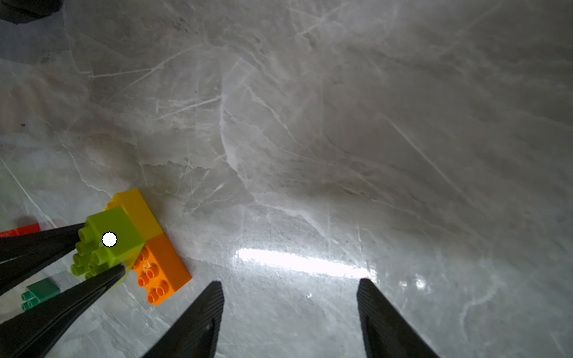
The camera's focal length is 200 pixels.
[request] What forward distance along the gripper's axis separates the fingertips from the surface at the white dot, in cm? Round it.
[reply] about 4 centimeters
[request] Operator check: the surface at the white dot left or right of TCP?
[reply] left
